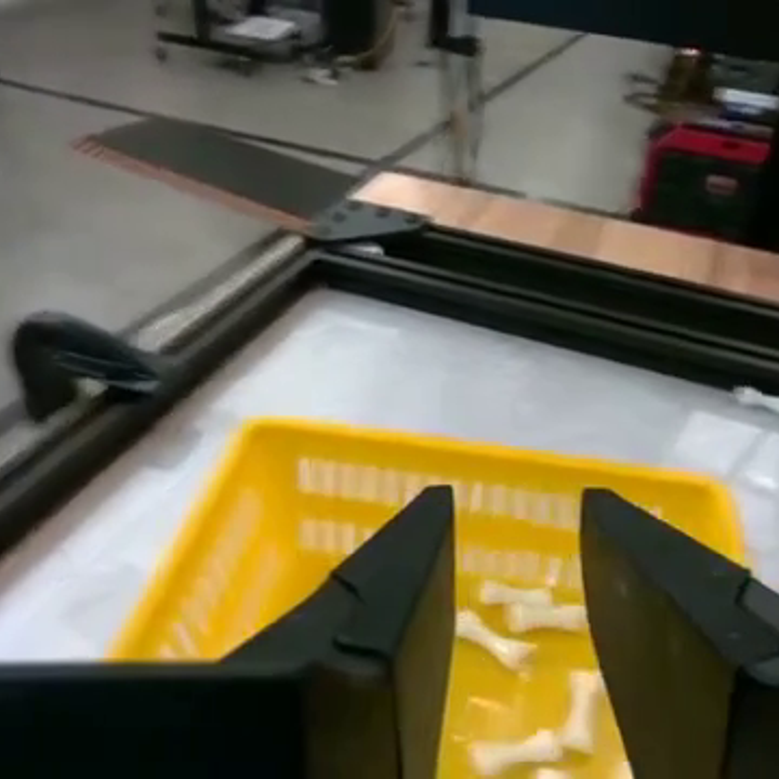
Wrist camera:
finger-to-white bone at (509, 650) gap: 12.8 centimeters.
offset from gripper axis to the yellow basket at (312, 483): Left: 5.8 centimeters, then down: 5.2 centimeters.
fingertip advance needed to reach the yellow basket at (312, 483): 11.3 centimeters.
